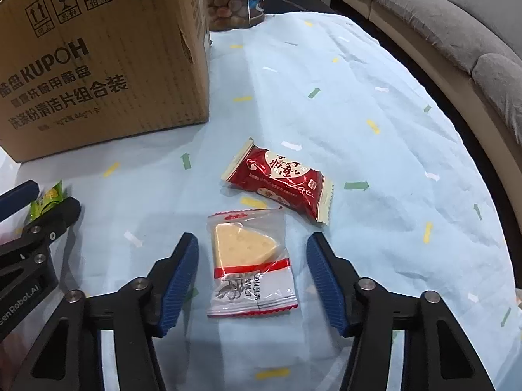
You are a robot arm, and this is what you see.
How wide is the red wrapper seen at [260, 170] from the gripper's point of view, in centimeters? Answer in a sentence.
Width-wise, the red wrapper seen at [260, 170] comes in at 2.4 centimeters.
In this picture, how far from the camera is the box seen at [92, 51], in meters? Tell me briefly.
The box seen at [92, 51] sits 0.105 meters from the camera.
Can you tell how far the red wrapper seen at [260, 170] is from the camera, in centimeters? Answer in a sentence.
The red wrapper seen at [260, 170] appears at a camera distance of 13.0 centimeters.
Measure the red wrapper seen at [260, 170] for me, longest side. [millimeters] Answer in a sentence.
In real life, the red wrapper seen at [260, 170] is about 62 millimeters long.
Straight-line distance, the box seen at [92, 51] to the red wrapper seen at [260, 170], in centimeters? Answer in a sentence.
As the crow flies, the box seen at [92, 51] to the red wrapper seen at [260, 170] is 12.5 centimeters.
